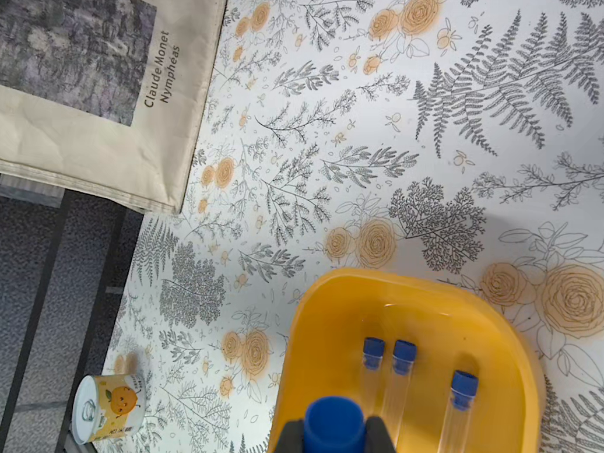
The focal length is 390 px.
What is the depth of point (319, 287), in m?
0.27
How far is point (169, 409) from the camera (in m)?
0.48
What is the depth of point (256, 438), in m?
0.38
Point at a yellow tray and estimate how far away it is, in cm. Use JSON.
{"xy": [359, 304], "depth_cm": 29.8}
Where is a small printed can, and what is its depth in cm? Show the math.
Position in the image: (110, 400)
Opposite edges: (73, 410), (145, 407)
Apparent span = √((145 − 73)² + (410 − 407)²) = 72 px
Physical span ≈ 9.0 cm
Depth = focal length × physical span / apparent span = 390 × 9.0 / 72 = 48.8 cm
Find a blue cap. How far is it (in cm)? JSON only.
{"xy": [336, 420], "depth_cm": 8.6}
